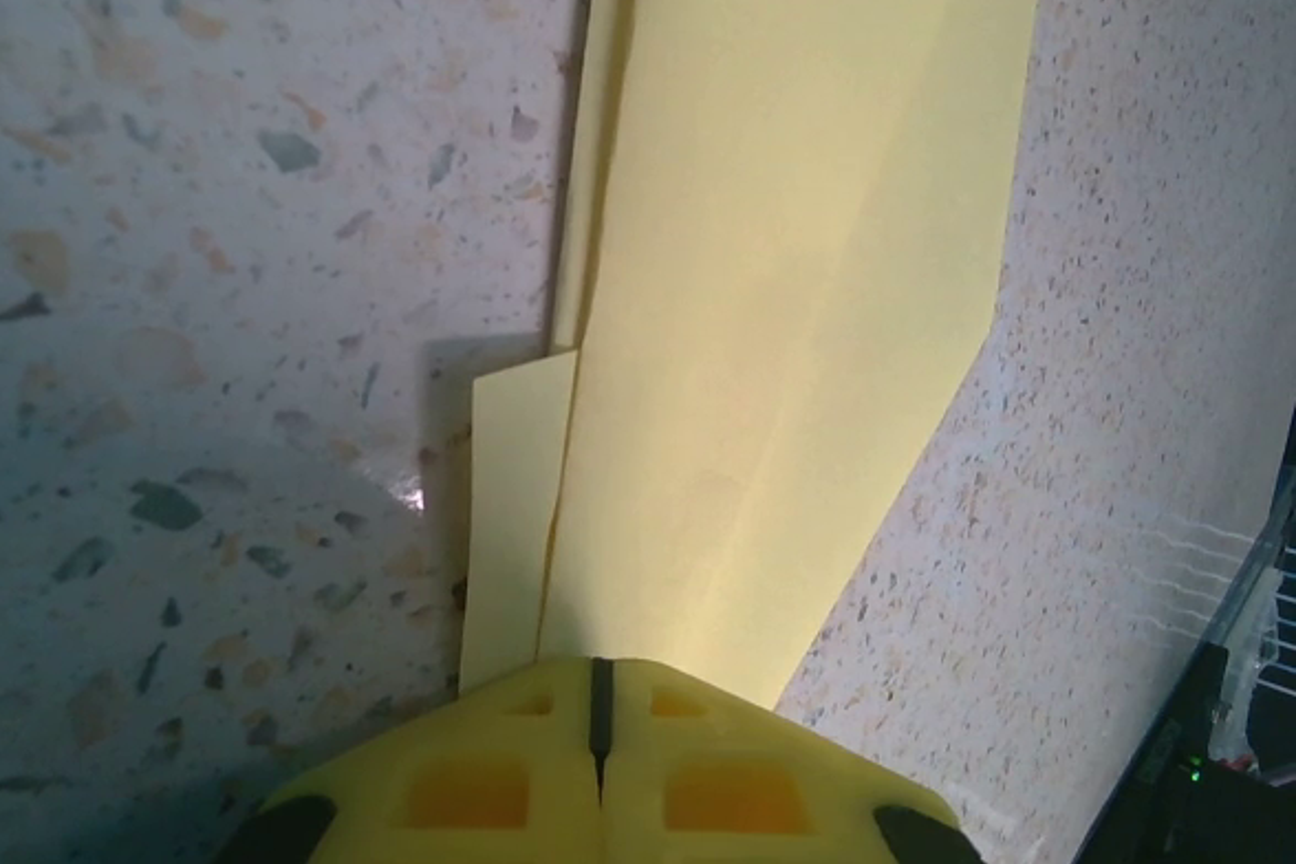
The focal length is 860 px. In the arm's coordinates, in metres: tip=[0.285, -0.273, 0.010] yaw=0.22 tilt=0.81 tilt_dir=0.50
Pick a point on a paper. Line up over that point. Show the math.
Paper: pixel (807, 184)
Going straight down, the gripper lands at: (580, 692)
Error right in the image ≈ 0.035 m
Error up in the image ≈ 0.055 m
Image right, in the arm's axes = (cos(yaw), sin(yaw)) = (cos(0.22), sin(0.22)) = (0.976, 0.218)
Image up, in the arm's axes = (-sin(yaw), cos(yaw)) = (-0.218, 0.976)
Move = error right × image right + error up × image up = 0.035 × (0.976, 0.218) + 0.055 × (-0.218, 0.976) = (0.022, 0.061) m
Target = tip + move = (0.285, -0.273) + (0.022, 0.061) = (0.307, -0.212) m
Length of the move = √(0.022² + 0.061²) = 0.065 m
Lined up before the move (within 0.02 m)? 0.065 ≥ 0.02, so no
